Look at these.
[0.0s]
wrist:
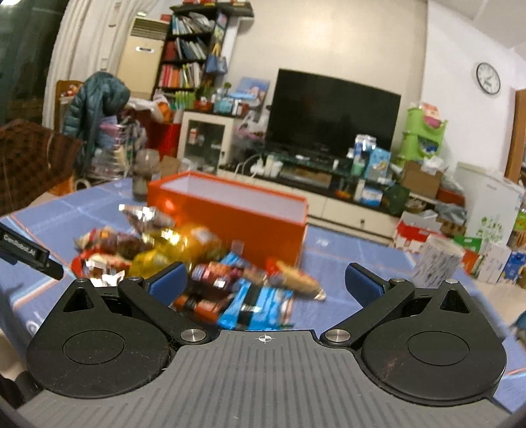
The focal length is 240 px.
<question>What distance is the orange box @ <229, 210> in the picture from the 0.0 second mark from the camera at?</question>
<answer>~38.0 cm</answer>
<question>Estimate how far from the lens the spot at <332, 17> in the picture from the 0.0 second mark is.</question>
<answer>~179.1 cm</answer>
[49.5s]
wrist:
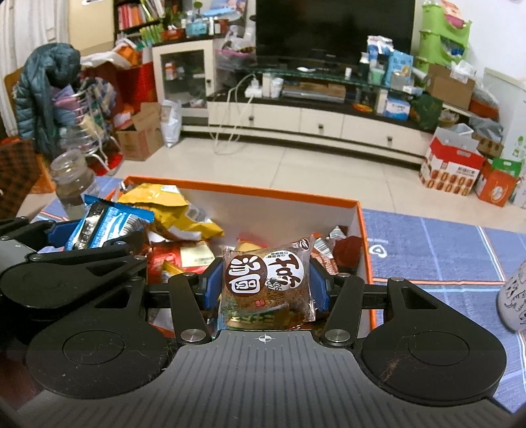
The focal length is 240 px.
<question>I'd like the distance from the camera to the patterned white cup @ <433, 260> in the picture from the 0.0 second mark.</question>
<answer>~38.3 cm</answer>
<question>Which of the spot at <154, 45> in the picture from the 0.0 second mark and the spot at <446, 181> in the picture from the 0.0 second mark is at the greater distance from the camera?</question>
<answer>the spot at <154, 45> in the picture from the 0.0 second mark</answer>
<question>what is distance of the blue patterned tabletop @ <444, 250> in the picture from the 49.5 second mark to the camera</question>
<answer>~31.7 cm</answer>
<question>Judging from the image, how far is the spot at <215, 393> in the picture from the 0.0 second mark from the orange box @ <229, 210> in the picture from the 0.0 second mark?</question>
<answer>~34.4 cm</answer>
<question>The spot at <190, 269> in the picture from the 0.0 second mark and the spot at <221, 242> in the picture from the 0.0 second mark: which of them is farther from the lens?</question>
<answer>the spot at <221, 242> in the picture from the 0.0 second mark</answer>
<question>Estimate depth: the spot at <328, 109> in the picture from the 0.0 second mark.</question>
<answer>~176.1 cm</answer>
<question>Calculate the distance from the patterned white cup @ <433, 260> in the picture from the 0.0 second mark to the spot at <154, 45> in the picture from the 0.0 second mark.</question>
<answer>~277.5 cm</answer>
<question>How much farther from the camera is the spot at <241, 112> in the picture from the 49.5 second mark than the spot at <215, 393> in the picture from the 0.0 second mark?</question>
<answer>130.6 cm</answer>
